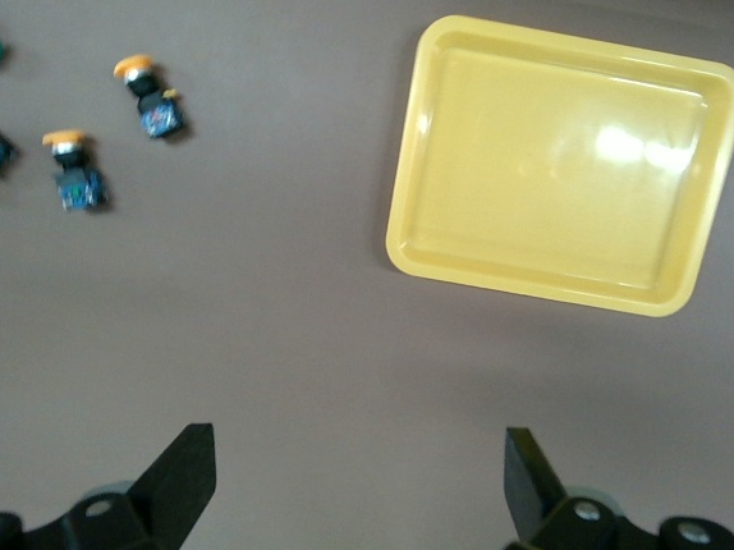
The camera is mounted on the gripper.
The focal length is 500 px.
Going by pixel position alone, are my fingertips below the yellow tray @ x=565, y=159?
yes

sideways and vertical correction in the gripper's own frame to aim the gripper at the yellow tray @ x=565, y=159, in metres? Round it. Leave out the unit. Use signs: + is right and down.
0.20, -0.12

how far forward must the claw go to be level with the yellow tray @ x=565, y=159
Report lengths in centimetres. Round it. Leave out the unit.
38

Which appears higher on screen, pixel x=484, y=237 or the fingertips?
pixel x=484, y=237

